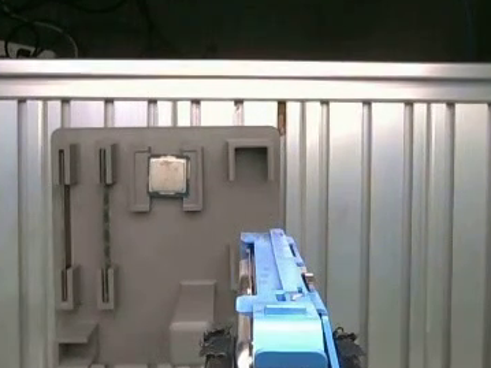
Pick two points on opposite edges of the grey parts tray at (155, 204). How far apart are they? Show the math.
Actual span ≈ 21.3 cm
Edge pixels: (166, 129), (169, 362)
Span in the image = √((169 - 166)² + (362 - 129)²) = 233 px
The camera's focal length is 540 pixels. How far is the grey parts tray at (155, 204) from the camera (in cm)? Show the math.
Depth = focal length × actual span / span in the image = 540 × 21.3 / 233 = 49.4 cm
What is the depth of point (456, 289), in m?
0.509
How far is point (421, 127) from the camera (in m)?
0.505
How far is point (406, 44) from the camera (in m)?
1.326
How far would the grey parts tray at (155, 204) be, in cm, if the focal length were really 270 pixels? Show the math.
Depth = focal length × actual span / span in the image = 270 × 21.3 / 233 = 24.7 cm
